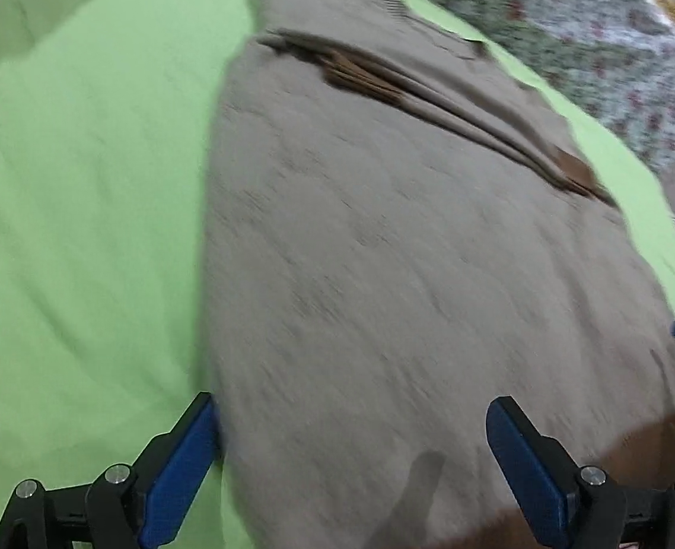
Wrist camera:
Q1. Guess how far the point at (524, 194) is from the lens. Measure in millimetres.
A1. The camera is 297 mm from the point at (524, 194).

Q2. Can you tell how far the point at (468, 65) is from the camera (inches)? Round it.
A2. 17 in, roughly.

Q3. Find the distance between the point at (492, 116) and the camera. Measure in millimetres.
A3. Estimated at 341 mm.

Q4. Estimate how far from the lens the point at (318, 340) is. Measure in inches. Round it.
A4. Depth: 6 in.

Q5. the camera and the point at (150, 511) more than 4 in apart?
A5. No

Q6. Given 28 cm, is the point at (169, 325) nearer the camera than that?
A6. Yes

